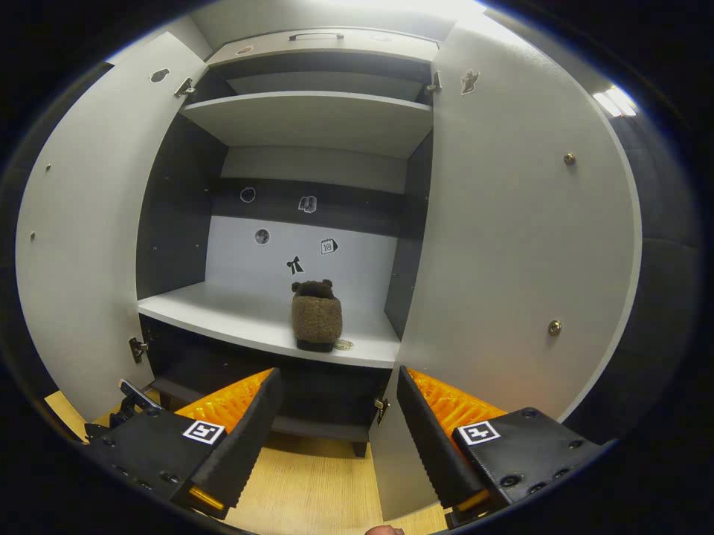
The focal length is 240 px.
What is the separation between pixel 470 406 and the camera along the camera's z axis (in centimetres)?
8.6

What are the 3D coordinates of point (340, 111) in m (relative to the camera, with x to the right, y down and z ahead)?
(-0.024, -0.315, 0.335)

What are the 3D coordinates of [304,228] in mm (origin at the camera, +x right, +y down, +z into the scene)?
(-126, -107, 556)

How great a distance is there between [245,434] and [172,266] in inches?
19.41

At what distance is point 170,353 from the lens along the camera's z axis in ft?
1.218

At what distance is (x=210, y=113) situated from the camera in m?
0.303

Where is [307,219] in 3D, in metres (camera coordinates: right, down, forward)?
(-0.118, -0.132, 0.554)

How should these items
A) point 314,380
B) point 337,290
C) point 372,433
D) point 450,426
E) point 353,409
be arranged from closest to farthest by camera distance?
point 450,426 < point 372,433 < point 353,409 < point 314,380 < point 337,290

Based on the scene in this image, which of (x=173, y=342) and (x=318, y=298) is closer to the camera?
(x=318, y=298)

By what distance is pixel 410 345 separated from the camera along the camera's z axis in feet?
0.897

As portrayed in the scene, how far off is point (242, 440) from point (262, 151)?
2.177 feet

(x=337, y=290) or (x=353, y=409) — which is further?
(x=337, y=290)

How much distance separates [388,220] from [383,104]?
314 millimetres

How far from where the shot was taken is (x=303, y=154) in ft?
1.749

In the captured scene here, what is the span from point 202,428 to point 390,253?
0.545 m

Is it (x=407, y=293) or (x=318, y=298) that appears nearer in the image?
(x=318, y=298)

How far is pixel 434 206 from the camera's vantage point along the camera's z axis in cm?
27.8

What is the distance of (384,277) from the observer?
0.578 m

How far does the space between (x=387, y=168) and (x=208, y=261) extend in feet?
1.779

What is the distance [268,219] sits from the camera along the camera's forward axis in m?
0.550

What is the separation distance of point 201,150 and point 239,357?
0.573 meters

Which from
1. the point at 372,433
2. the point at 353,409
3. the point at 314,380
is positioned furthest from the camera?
the point at 314,380

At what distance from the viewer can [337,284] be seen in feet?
1.891
